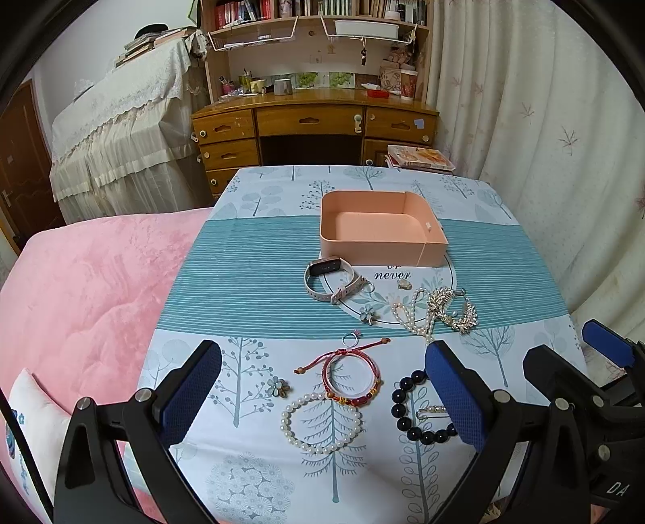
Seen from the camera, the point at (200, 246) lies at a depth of 38.4 centimetres.
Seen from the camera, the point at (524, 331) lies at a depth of 26.1 centimetres.
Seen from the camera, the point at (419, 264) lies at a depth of 34.0 centimetres.
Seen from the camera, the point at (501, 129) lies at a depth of 49.6 centimetres.
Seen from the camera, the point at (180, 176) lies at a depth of 111.2 centimetres.
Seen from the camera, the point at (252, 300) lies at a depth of 31.4 centimetres.
